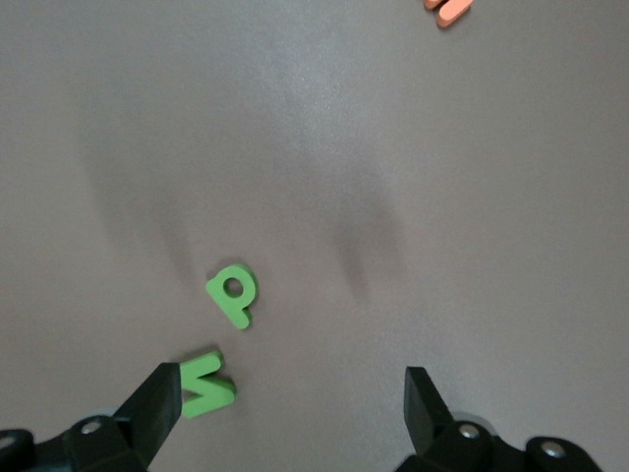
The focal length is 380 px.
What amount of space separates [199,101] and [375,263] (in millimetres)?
132

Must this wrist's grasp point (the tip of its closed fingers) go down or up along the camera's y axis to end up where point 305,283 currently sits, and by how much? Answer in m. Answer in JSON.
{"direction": "up", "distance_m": 0.038}

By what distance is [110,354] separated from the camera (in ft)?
0.725

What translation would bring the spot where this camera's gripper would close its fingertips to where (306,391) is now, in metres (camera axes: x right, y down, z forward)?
(0.004, 0.025, 0.053)

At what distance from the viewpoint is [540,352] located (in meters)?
0.209

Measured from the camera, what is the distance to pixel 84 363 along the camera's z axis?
0.728ft

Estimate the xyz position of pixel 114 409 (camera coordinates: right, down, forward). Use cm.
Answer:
(-12.0, 10.0, 22.3)

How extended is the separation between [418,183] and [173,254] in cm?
14.2

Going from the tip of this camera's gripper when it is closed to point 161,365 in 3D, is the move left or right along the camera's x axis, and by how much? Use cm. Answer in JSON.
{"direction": "left", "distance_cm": 4.9}

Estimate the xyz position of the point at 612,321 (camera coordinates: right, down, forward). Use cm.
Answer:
(16.1, 4.4, 20.6)

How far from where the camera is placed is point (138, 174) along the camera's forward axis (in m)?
0.214

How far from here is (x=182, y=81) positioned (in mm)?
209

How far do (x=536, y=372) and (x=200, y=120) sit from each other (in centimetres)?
23.3

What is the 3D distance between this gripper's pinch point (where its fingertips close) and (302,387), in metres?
0.058

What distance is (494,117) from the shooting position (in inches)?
7.97

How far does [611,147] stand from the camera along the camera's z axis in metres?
0.200

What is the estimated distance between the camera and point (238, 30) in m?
0.206

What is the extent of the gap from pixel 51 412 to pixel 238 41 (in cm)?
24.0

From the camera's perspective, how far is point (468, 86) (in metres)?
0.202

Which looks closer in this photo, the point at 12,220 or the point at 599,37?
the point at 599,37

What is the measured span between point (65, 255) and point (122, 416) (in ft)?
0.467

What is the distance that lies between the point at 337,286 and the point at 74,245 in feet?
0.503

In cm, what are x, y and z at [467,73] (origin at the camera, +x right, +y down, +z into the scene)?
(8.0, -8.9, 20.2)
